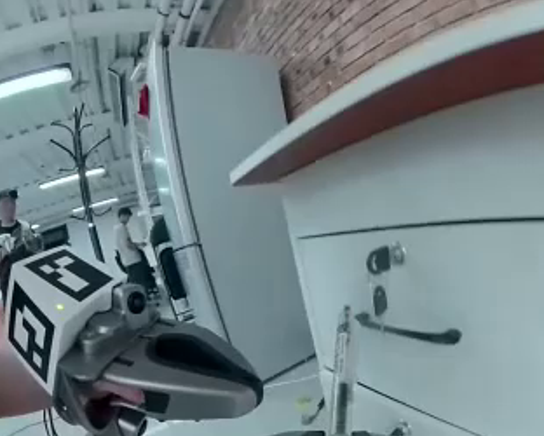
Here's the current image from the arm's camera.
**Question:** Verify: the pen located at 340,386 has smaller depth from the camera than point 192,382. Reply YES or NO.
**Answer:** YES

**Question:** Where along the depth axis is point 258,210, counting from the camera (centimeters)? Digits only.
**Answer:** 122.5

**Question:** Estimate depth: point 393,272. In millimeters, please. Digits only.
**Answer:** 214

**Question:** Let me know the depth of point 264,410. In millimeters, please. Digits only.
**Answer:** 893

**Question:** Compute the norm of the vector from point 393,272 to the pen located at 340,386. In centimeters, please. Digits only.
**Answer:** 13.8

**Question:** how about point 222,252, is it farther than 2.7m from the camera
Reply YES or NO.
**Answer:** NO

